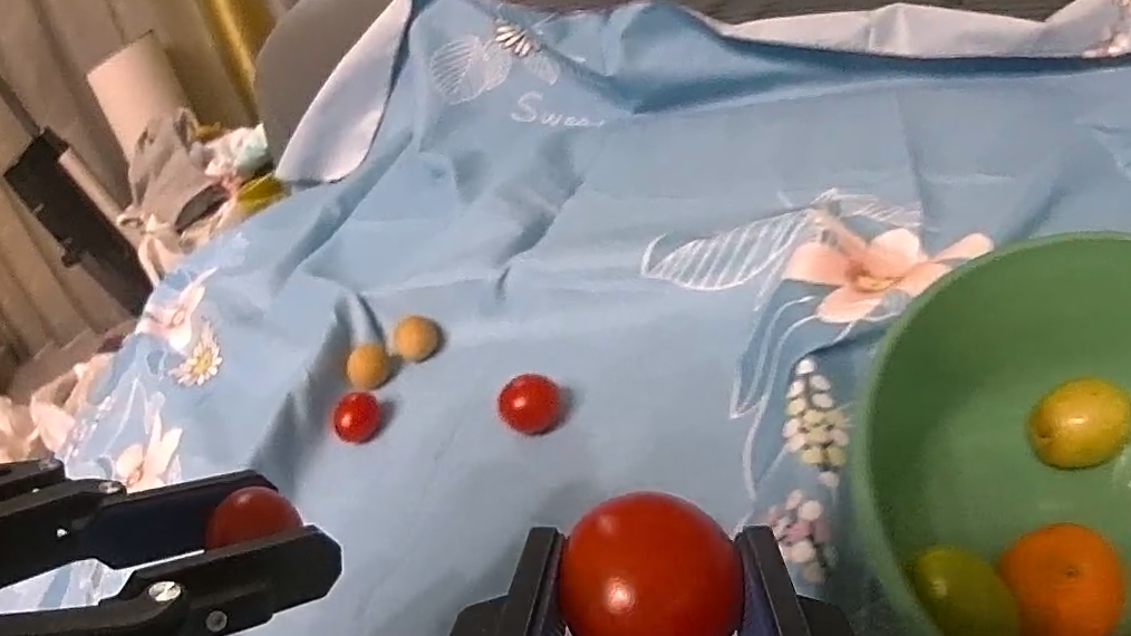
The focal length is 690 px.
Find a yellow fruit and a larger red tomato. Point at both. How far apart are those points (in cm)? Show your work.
Yellow fruit: at (1079, 424), depth ≈ 22.3 cm
Larger red tomato: at (650, 584), depth ≈ 10.1 cm
Difference in the image plane ≈ 16.2 cm
Depth difference = 22.3 - 10.1 = 12.2 cm
Distance = sqrt(difference in the image plane^2 + depth difference^2) = sqrt(16.2^2 + 12.2^2) = 20.3 cm
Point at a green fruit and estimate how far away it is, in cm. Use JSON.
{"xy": [967, 596], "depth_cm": 17.2}
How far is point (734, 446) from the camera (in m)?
0.294
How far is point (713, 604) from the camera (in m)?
0.103
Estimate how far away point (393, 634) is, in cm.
25.9
